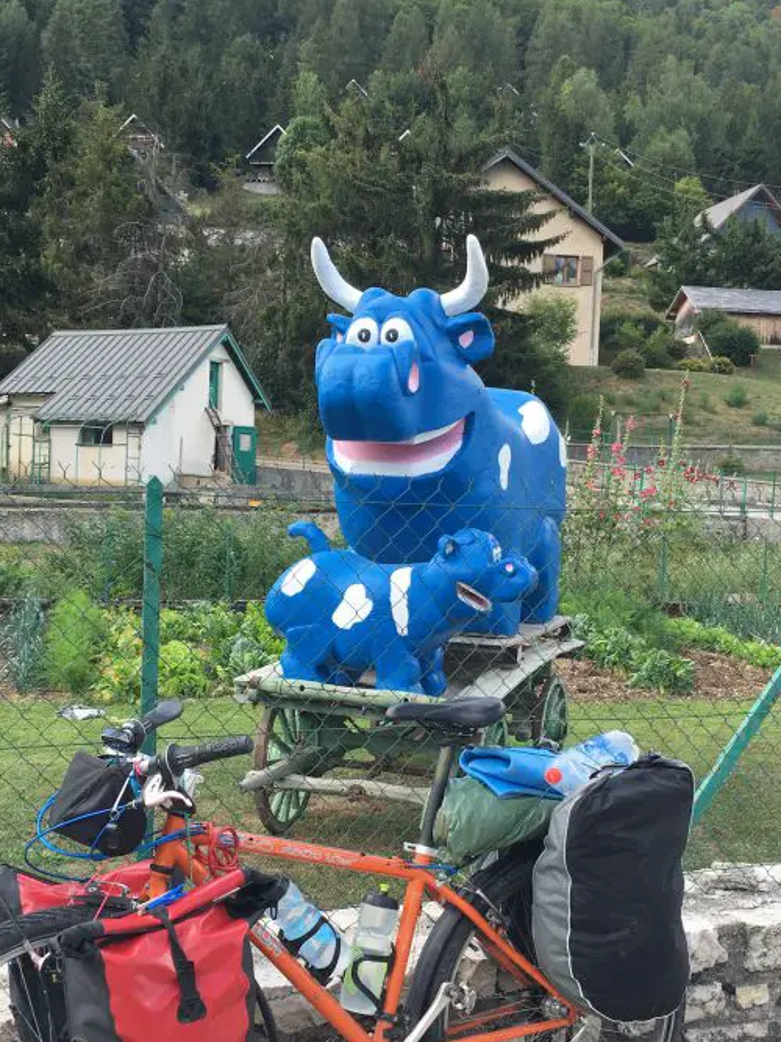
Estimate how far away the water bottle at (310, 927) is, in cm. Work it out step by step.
Edge pixels: (277, 902), (339, 965)
True size ≈ 20.9 cm
Size in the image = √((339 − 277)² + (965 − 902)²) = 88 px
Focal length ≈ 1310 px
Distance from the camera = focal length × true size / size in the image = 1310 × 20.9 / 88 = 311.1 cm
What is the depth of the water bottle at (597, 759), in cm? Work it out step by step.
Edge pixels: (547, 783), (633, 737)
True size ≈ 25.4 cm
Size in the image = √((633 − 547)² + (783 − 737)²) = 98 px
Distance from the camera = focal length × true size / size in the image = 1310 × 25.4 / 98 = 339.5 cm
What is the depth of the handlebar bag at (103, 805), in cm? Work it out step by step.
Edge pixels: (59, 787), (148, 824)
True size ≈ 20.6 cm
Size in the image = √((148 − 59)² + (824 − 787)²) = 96 px
Distance from the camera = focal length × true size / size in the image = 1310 × 20.6 / 96 = 281.1 cm
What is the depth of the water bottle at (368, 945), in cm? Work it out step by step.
Edge pixels: (385, 887), (357, 1018)
True size ≈ 32.2 cm
Size in the image = √((385 − 357)² + (1018 − 887)²) = 134 px
Distance from the camera = focal length × true size / size in the image = 1310 × 32.2 / 134 = 314.8 cm
